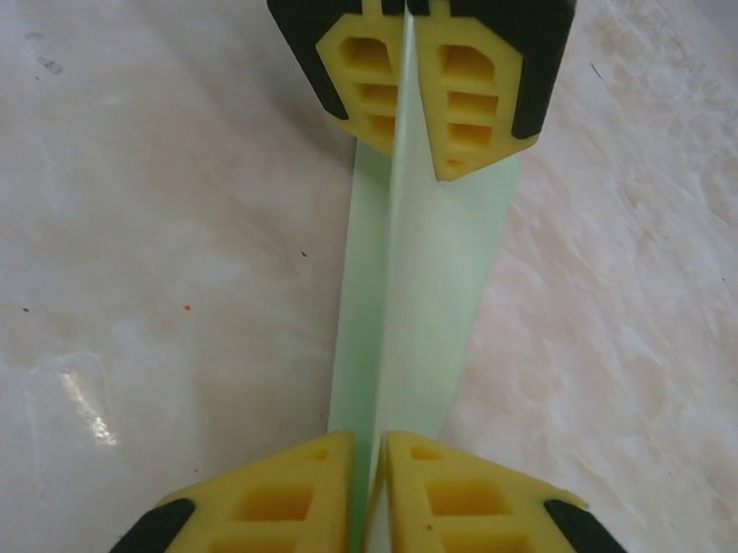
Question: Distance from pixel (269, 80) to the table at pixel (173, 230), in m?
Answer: Around 0.065m, point to point.

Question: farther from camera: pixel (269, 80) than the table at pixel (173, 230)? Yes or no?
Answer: Yes

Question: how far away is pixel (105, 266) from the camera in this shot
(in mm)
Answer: Around 102mm.

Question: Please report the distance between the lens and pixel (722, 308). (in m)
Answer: About 0.229m.

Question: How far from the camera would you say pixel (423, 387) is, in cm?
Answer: Around 12.1cm.

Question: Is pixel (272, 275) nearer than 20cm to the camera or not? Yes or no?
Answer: Yes

